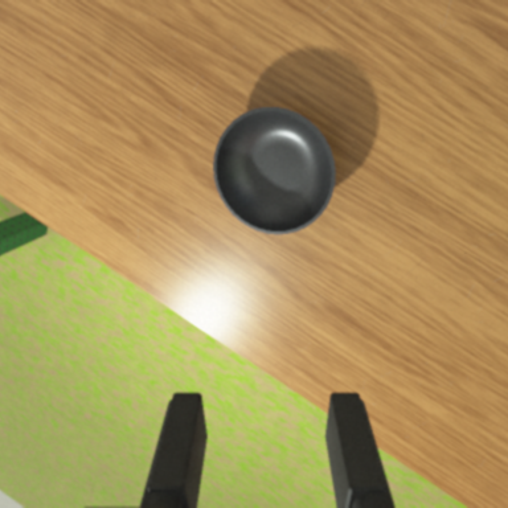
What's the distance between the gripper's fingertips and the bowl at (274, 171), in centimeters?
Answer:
25
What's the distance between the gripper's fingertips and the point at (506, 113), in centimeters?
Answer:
27
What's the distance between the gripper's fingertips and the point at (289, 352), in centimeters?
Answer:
33
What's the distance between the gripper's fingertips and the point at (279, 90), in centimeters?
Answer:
27
